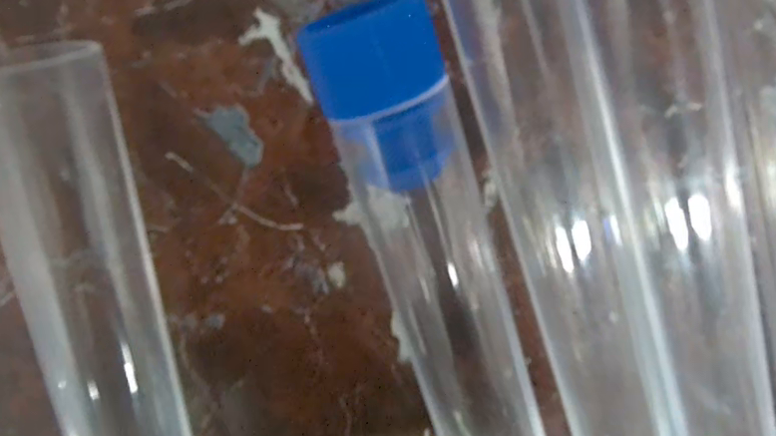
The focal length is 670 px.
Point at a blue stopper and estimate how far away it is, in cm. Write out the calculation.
Position in the image: (369, 50)
Edge pixels: (328, 118), (447, 73)
Size in pixels = sqrt((447 - 328)^2 + (118 - 73)^2) = 127 px
Real size ≈ 1.4 cm
Depth = focal length * real size / size in pixels = 670 * 1.4 / 127 = 7.4 cm
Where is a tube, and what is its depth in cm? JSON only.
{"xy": [37, 96], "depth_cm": 8.4}
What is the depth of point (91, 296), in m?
0.092
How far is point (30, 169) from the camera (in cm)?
8.6
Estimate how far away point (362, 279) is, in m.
0.096
